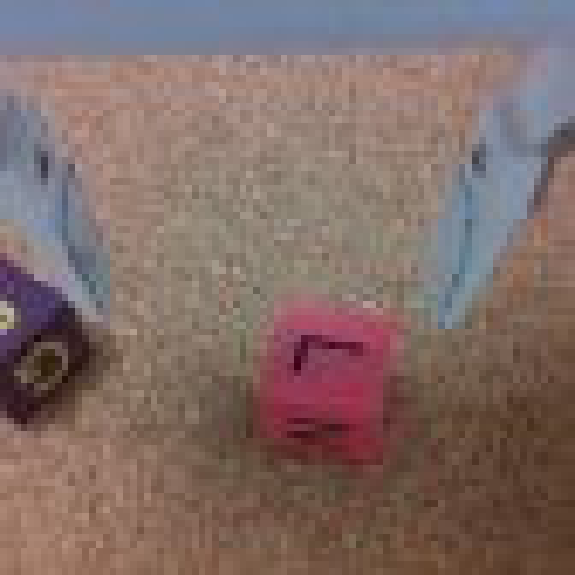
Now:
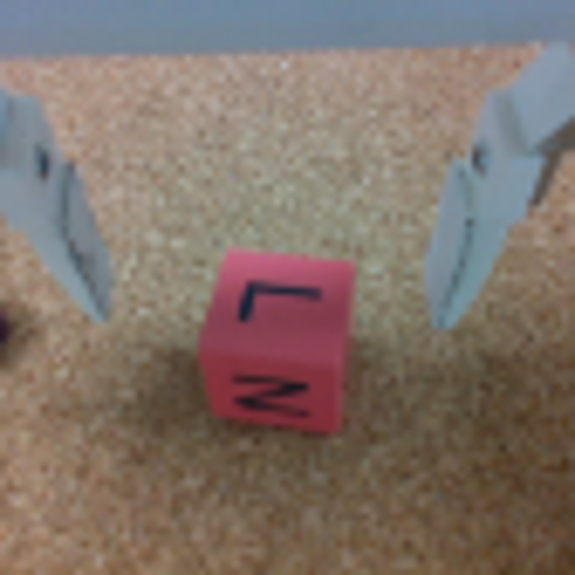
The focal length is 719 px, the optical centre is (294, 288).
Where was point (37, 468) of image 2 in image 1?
[119, 481]
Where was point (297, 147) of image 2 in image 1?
[346, 178]
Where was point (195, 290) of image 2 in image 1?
[251, 321]
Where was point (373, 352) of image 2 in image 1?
[408, 387]
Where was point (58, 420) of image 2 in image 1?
[135, 439]
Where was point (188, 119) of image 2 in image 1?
[246, 147]
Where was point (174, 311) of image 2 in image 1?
[234, 339]
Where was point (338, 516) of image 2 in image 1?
[373, 538]
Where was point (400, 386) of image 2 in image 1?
[431, 421]
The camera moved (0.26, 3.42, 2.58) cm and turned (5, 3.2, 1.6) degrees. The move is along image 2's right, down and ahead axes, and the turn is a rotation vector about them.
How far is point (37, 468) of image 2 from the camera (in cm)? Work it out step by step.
Same point in image 1: (119, 481)
Lens distortion: small
Corrected for the turn = (119, 481) rotated by (-5, -3.2, -1.6) degrees = (77, 559)
Parallax in y = 559 − 468 = 91 px
Pixels from centre = 559 − 288 = 271 px
Depth = (focal length × move down − pixels from centre × move ahead) / parallax = (719 × 3.42 − 271 × 2.58) / 91 = (2458.98 − 699.18) / 91 = 1759.8 / 91 = 19.3 cm
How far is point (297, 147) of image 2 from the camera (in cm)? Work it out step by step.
Same point in image 1: (346, 178)
Lens distortion: small
Corrected for the turn = (346, 178) rotated by (-5, -3.2, -1.6) degrees = (303, 241)
Parallax in y = 241 − 147 = 94 px
Pixels from centre = 241 − 288 = -47 px
Depth = (focal length × move down − pixels from centre × move ahead) / parallax = (719 × 3.42 − (-47) × 2.58) / 94 = (2458.98 − (-121.26)) / 94 = 2580.24 / 94 = 27.4 cm
